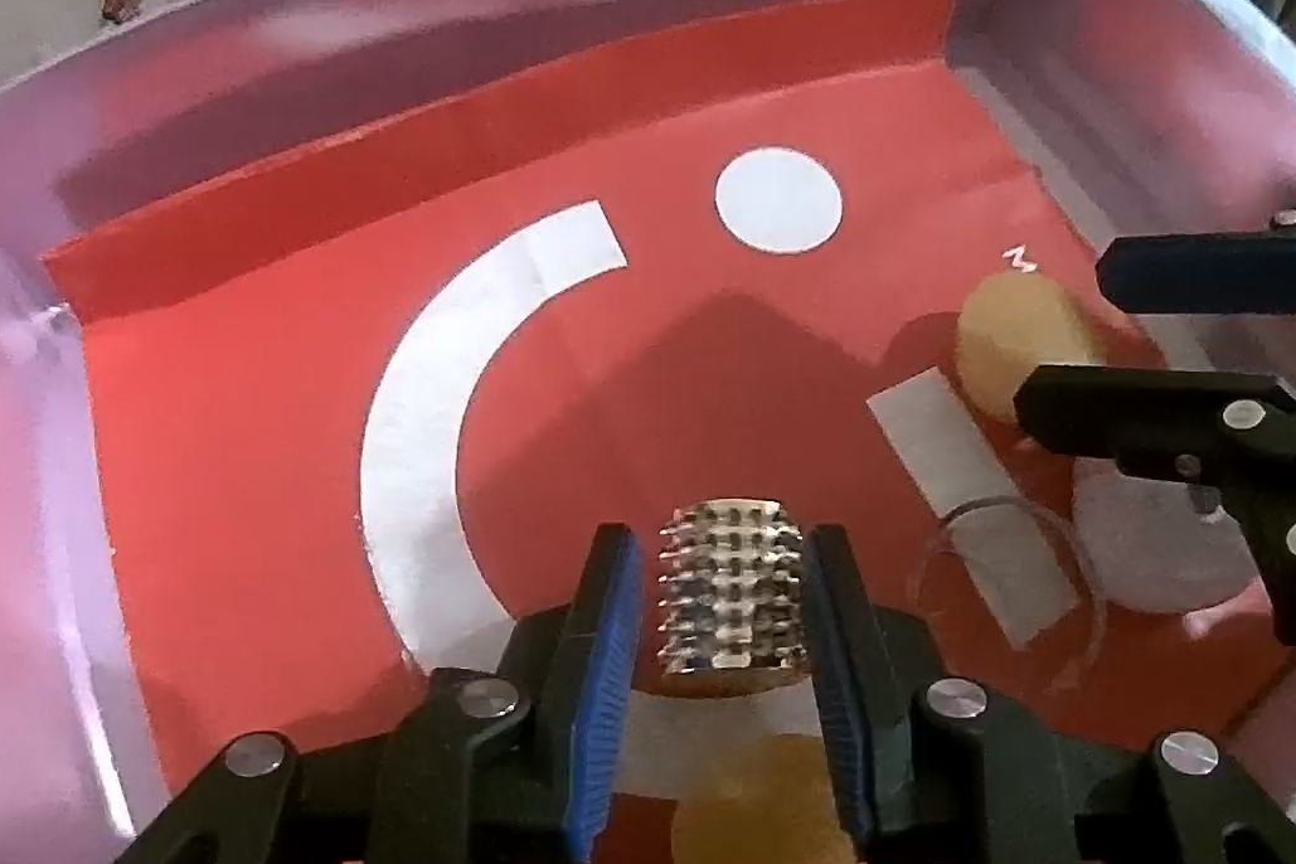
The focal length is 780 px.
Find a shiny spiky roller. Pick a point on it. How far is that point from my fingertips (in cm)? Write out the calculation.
Where the fingertips would meet: at (713, 554), depth ≈ 13.1 cm
Shiny spiky roller: at (732, 551), depth ≈ 11.1 cm
Ahead = object depth − fingertip depth = 11.1 − 13.1 = -2.0 cm
Right of the fingertips ≈ 0.3 cm
Down from the fingertips ≈ -0.6 cm
Straight-line distance = √(ahead² + right² + down²) = √((-2.0)² + 0.3² + (-0.6)²) = 2.1 cm
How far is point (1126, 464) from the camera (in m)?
0.123
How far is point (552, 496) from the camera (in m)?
0.150
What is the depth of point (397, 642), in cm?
13.1
